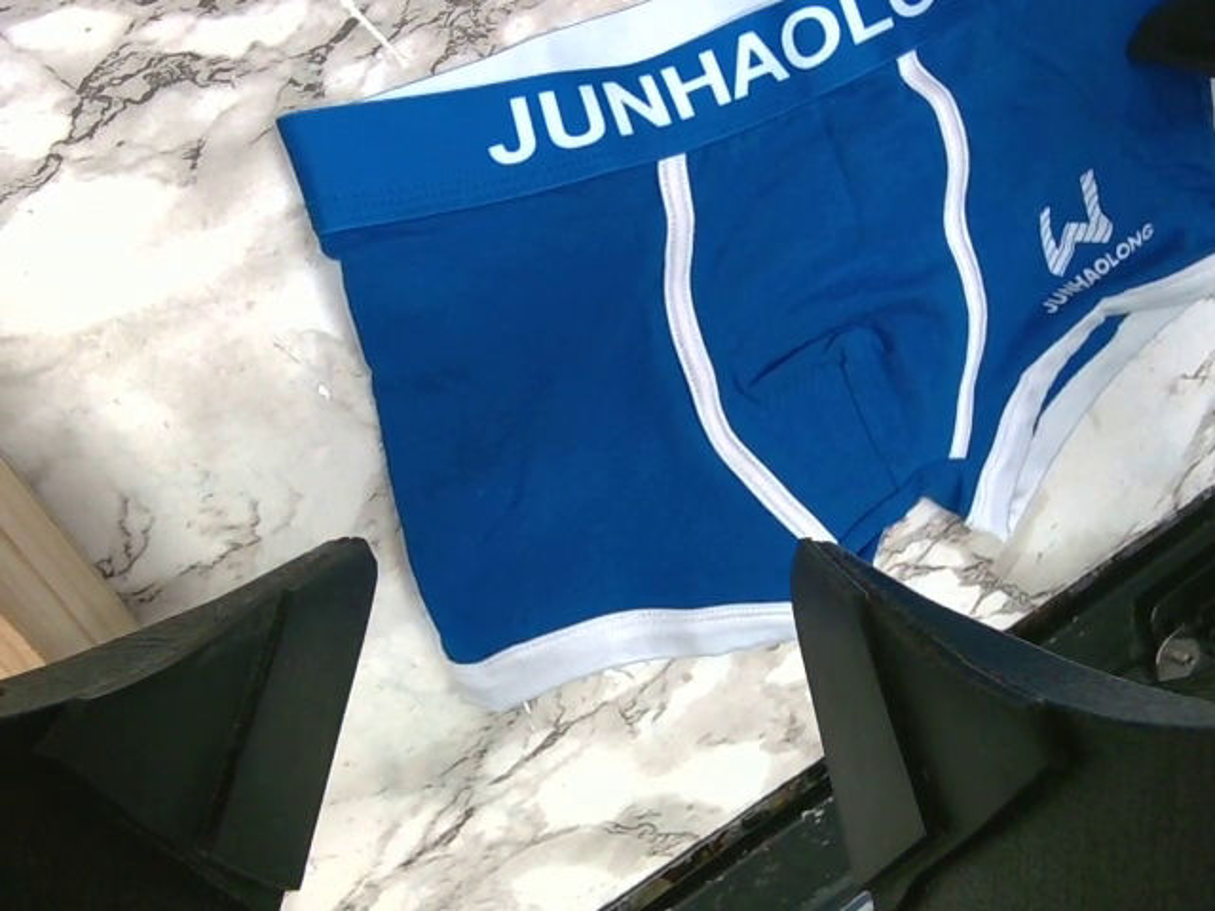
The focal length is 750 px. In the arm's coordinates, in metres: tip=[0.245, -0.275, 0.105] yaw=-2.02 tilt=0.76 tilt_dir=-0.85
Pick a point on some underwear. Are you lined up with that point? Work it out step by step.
Underwear: pixel (718, 279)
Going straight down, the gripper lands at: (493, 477)
Error right in the image ≈ 0.074 m
Error up in the image ≈ 0.060 m
Image right, in the arm's axes = (cos(yaw), sin(yaw)) = (cos(-2.02), sin(-2.02)) = (-0.434, -0.901)
Image up, in the arm's axes = (-sin(yaw), cos(yaw)) = (0.901, -0.434)
Move = error right · image right + error up · image up = 0.074 · (-0.434, -0.901) + 0.060 · (0.901, -0.434) = (0.022, -0.093) m
Goal = tip + move = (0.245, -0.275) + (0.022, -0.093) = (0.267, -0.368) m
Length of the move = √(0.022² + (-0.093)²) = 0.096 m
Lined up (within 0.02 m)? 0.096 ≥ 0.02, so no
